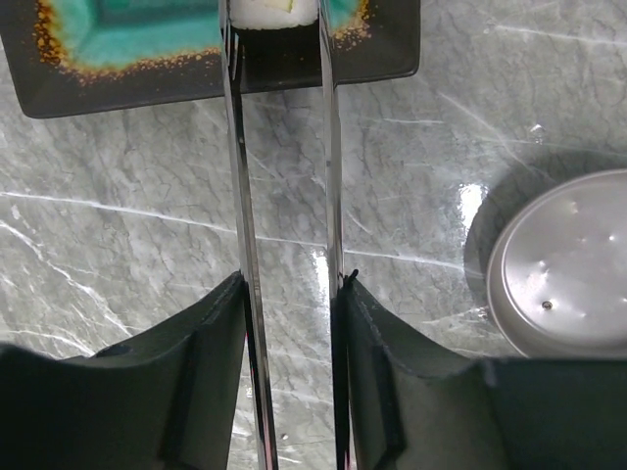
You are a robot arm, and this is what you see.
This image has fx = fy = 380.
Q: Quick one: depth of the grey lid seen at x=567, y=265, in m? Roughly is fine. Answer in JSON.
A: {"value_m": 0.21}
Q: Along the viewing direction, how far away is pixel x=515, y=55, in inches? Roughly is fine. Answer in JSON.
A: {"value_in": 8}
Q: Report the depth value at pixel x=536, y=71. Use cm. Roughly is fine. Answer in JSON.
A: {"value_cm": 19}
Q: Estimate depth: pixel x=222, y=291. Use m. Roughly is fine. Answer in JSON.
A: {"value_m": 0.12}
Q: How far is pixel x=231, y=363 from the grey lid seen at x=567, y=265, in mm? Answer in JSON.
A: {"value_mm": 189}
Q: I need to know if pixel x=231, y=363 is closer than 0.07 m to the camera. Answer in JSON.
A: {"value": false}
